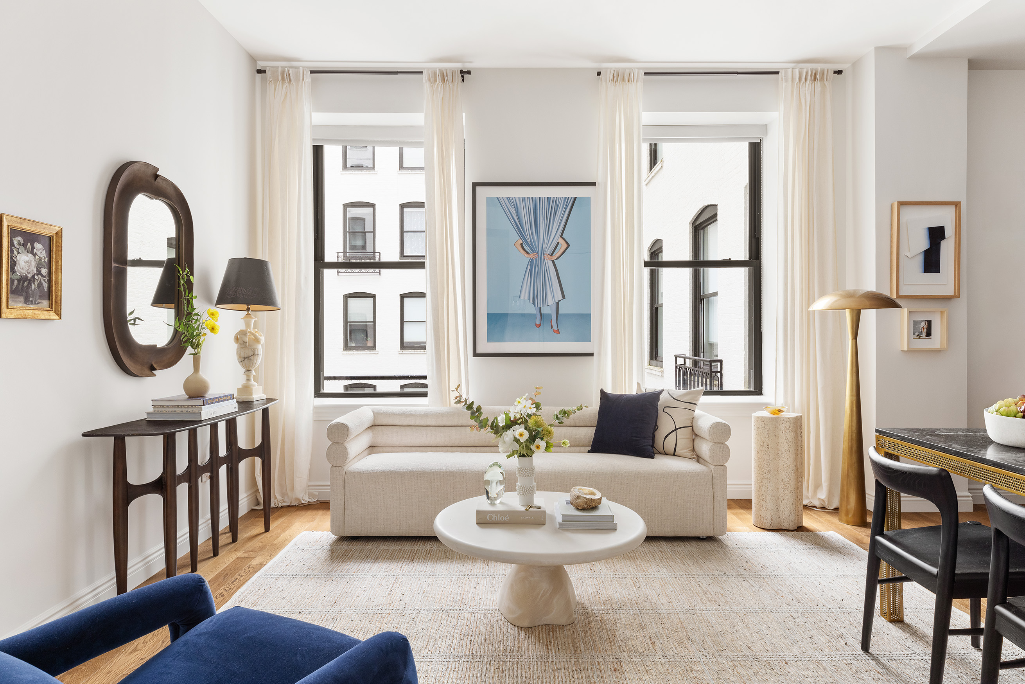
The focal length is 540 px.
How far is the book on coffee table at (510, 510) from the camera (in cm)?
218.2
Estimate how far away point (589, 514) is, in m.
2.139
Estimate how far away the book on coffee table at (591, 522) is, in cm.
212.7
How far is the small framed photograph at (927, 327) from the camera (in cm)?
356.6
